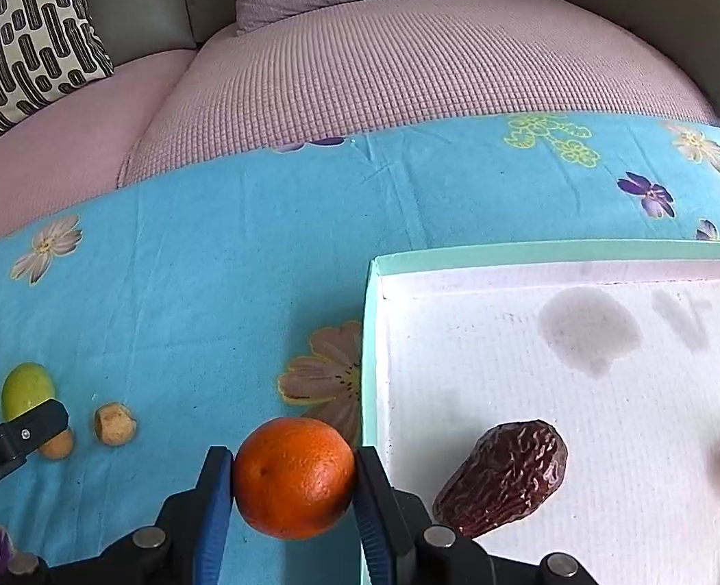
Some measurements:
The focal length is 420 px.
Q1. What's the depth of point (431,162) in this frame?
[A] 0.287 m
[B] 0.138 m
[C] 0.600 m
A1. A

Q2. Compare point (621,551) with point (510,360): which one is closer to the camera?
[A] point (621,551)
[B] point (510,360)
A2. A

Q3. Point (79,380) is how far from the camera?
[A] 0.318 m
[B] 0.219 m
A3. B

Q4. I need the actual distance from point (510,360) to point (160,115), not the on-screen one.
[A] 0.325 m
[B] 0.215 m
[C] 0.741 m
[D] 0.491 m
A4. D

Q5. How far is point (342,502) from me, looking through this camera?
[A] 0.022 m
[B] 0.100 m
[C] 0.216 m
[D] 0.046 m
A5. B

